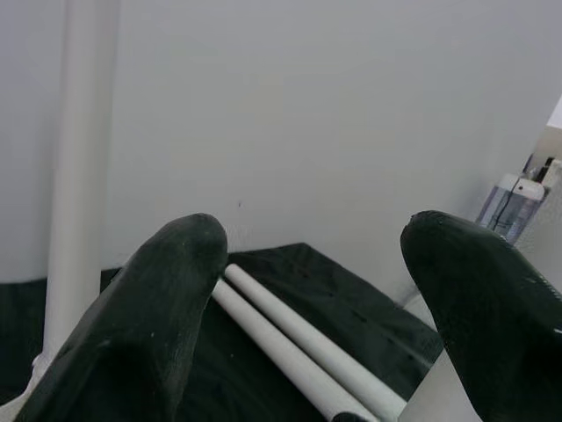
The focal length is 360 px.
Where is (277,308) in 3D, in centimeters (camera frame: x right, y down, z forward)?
(-1.2, 14.5, 51.8)

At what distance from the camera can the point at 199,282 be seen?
78mm

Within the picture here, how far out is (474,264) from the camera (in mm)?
71

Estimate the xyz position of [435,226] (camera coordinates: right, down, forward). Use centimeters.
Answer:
(3.6, 0.4, 8.5)

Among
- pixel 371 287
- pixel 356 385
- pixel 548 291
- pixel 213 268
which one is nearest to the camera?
pixel 548 291

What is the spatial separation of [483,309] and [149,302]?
0.06 meters

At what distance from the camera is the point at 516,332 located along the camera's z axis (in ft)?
0.20

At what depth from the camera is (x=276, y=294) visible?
1.986 feet

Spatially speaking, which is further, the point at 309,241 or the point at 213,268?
the point at 309,241

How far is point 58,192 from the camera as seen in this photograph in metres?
0.26

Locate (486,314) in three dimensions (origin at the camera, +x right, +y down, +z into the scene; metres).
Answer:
(0.038, 0.020, 0.067)

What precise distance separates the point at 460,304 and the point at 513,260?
1.4cm

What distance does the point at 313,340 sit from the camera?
476 mm

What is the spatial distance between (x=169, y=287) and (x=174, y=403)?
23 mm

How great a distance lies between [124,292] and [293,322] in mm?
460

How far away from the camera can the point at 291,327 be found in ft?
1.61

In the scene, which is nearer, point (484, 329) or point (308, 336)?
point (484, 329)

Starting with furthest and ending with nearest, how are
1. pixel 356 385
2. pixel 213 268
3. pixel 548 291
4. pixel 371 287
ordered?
pixel 371 287 → pixel 356 385 → pixel 213 268 → pixel 548 291

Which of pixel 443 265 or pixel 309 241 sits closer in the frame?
pixel 443 265

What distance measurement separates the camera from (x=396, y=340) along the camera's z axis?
0.57 metres

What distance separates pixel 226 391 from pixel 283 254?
35.9 centimetres

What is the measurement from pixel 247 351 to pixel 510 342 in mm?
429

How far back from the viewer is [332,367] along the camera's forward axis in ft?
1.46
